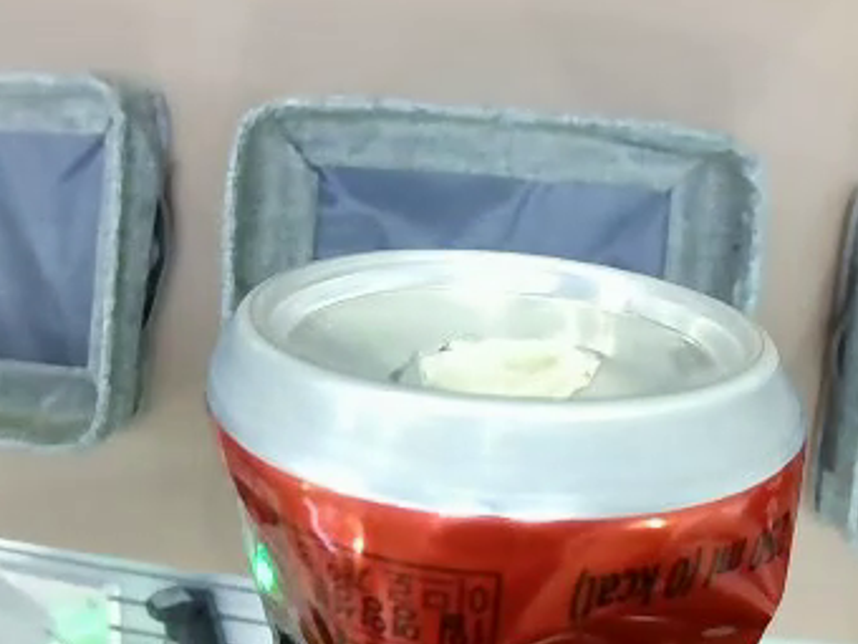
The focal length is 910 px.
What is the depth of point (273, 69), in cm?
52.6
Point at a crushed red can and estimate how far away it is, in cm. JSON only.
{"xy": [518, 468], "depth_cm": 7.6}
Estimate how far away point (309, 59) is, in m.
0.523
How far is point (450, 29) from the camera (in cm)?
51.1
